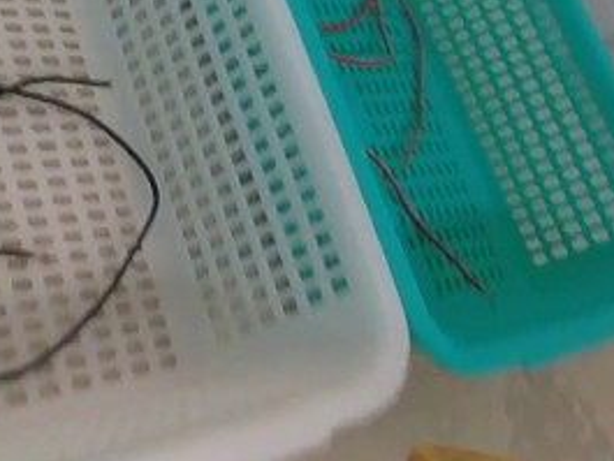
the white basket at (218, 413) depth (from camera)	341mm
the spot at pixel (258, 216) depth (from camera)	418mm
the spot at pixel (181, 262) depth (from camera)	440mm
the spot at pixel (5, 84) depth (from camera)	421mm
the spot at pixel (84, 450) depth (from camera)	314mm
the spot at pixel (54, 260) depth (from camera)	405mm
